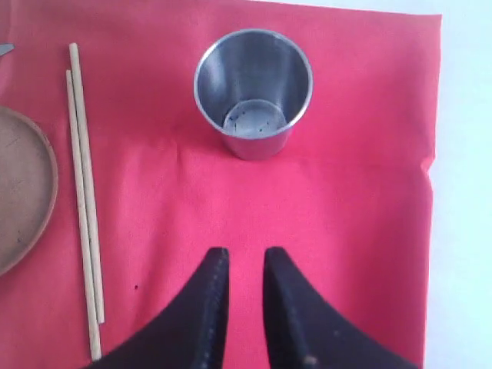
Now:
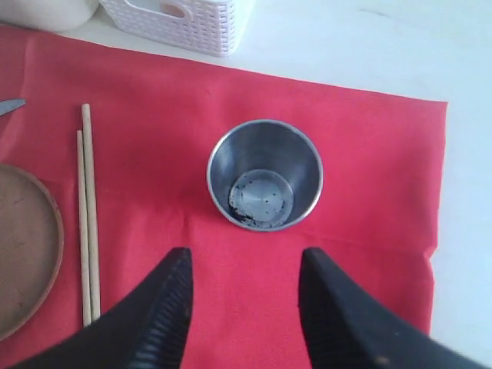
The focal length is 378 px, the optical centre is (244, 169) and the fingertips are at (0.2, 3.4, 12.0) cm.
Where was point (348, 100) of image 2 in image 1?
[337, 19]
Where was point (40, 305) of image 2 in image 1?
[37, 239]
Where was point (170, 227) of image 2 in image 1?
[164, 160]
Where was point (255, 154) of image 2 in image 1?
[246, 80]
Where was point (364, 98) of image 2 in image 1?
[353, 16]
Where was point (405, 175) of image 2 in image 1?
[400, 91]
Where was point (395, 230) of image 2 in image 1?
[391, 146]
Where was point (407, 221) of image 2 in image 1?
[403, 135]
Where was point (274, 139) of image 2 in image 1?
[262, 55]
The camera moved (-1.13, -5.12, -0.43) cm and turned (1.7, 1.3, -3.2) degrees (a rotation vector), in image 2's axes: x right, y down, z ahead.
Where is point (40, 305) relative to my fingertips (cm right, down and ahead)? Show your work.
Match in image 1: (37, 239)
Lens distortion: small
With the camera's turn undone = (37, 239) rotated by (-1.7, -1.3, 3.2) degrees = (21, 239)
Shift in y = 239 − 305 = -66 px
Pixels from centre = 239 − 169 = 70 px
Depth = (focal length × move down − pixels from centre × move ahead) ÷ shift = (378 × (-5.12) − 70 × (-0.43)) ÷ (-66) = (-1935.36 − (-30.1)) ÷ (-66) = -1905.26 ÷ (-66) = 28.9 cm
Right of the camera ≈ -15.4 cm
Down from the camera ≈ 10.3 cm
From the fingertips = (right, down, depth) − fingertips = (-15.4, 10.3, 28.9) − (0.2, 3.4, 12.0) = (-15.6, 6.9, 16.9) cm
Between the fingers? no
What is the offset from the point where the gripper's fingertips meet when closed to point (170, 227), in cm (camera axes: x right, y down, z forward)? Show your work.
Match in image 1: (164, 160)
Lens distortion: small
With the camera's turn undone = (164, 160) rotated by (-1.7, -1.3, 3.2) degrees = (155, 166)
Shift in y = 166 − 227 = -61 px
Pixels from centre = 166 − 169 = -3 px
Depth = (focal length × move down − pixels from centre × move ahead) ÷ shift = (378 × (-5.12) − (-3) × (-0.43)) ÷ (-61) = (-1935.36 − 1.29) ÷ (-61) = -1936.65 ÷ (-61) = 31.7 cm
Right of the camera = (x − centre x) × depth ÷ focal length = (170 − 244) × 31.7 ÷ 378 = -6.2 cm
Down from the camera = (y − centre y) × depth ÷ focal length = (227 − 169) × 31.7 ÷ 378 = 4.9 cm
From the fingertips = (right, down, depth) − fingertips = (-6.2, 4.9, 31.7) − (0.2, 3.4, 12.0) = (-6.4, 1.5, 19.7) cm
Between the fingers? no
